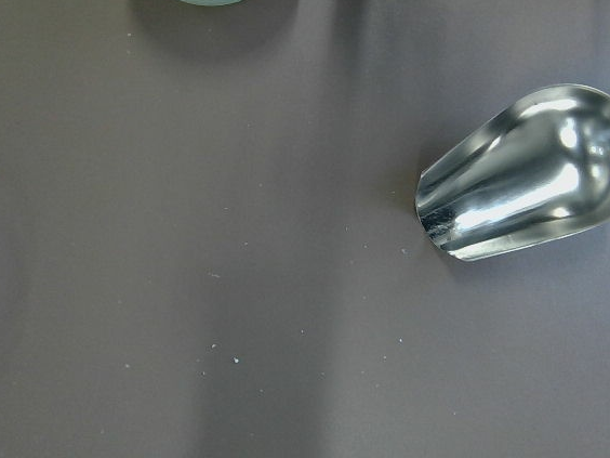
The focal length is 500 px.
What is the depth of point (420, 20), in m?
0.384
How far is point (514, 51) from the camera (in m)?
0.377
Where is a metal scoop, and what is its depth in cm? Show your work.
Location: (529, 170)
Edges: (531, 93), (573, 234)
Apparent size = √((573 − 531)² + (234 − 93)²) = 147 px
True size ≈ 10.1 cm
Depth = focal length × true size ÷ apparent size = 500 × 10.1 ÷ 147 = 34.4 cm
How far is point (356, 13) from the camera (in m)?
0.387
